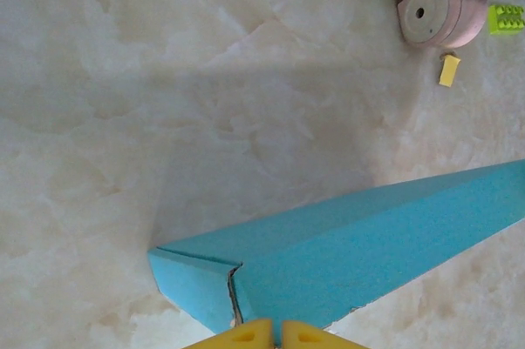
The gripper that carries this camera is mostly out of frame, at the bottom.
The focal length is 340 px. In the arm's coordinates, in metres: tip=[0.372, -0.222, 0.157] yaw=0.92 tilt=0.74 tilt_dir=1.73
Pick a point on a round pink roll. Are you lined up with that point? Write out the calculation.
Round pink roll: pixel (440, 19)
Where the gripper would land if lowered vertically: (215, 306)
Error right in the picture ≈ 0.221 m
Error up in the picture ≈ 0.212 m
Picture right, in the arm's axes = (cos(yaw), sin(yaw)) = (cos(0.92), sin(0.92)) = (0.606, 0.796)
Picture up, in the arm's axes = (-sin(yaw), cos(yaw)) = (-0.796, 0.606)
Move = error right × picture right + error up × picture up = 0.221 × (0.606, 0.796) + 0.212 × (-0.796, 0.606) = (-0.035, 0.304) m
Target = tip + move = (0.372, -0.222) + (-0.035, 0.304) = (0.337, 0.082) m
Length of the move = √((-0.035)² + 0.304²) = 0.306 m
Lined up (within 0.02 m)? 0.306 ≥ 0.02, so no
